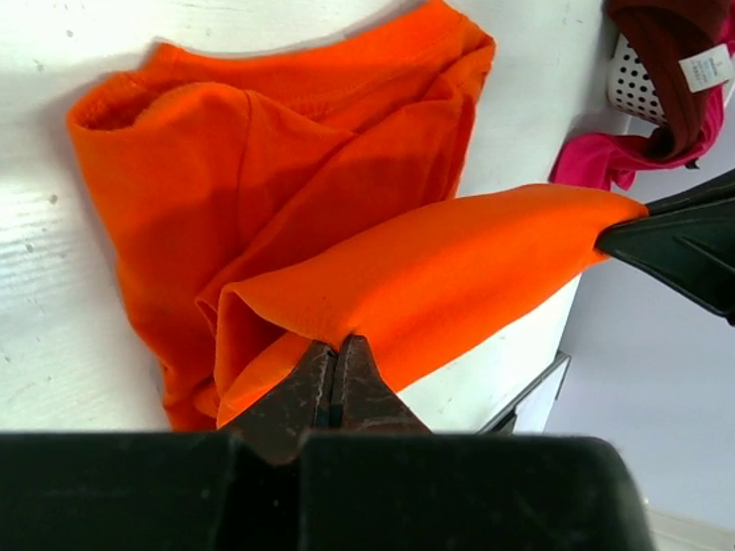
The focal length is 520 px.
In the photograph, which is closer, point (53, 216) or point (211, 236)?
point (53, 216)

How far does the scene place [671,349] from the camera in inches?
29.99

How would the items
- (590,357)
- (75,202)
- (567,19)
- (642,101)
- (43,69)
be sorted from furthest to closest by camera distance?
(590,357)
(642,101)
(567,19)
(75,202)
(43,69)

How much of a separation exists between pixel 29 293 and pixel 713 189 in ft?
0.99

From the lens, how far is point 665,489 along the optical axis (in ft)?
2.70

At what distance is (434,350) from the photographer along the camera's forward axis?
0.602 feet

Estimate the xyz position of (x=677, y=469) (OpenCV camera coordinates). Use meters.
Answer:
(0.481, 0.301, 0.803)

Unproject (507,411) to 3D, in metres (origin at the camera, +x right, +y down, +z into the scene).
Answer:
(0.193, 0.188, 0.715)

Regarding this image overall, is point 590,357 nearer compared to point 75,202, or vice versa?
point 75,202

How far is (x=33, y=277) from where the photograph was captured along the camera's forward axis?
0.18m

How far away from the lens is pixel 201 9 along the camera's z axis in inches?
7.63

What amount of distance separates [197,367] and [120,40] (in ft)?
0.45

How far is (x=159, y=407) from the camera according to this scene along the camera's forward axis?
0.812ft

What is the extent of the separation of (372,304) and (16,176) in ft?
0.40

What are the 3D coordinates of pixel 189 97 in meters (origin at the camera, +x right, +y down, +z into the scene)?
(-0.062, -0.062, 0.182)

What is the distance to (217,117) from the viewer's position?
7.63 inches

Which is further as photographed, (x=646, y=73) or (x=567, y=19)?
(x=646, y=73)

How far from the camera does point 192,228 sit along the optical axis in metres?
0.20

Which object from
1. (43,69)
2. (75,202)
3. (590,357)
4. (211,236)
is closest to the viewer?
(43,69)

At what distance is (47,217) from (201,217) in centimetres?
5.3

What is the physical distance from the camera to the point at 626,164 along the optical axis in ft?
1.90

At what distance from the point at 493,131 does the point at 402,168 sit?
0.436ft

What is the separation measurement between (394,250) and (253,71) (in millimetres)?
101
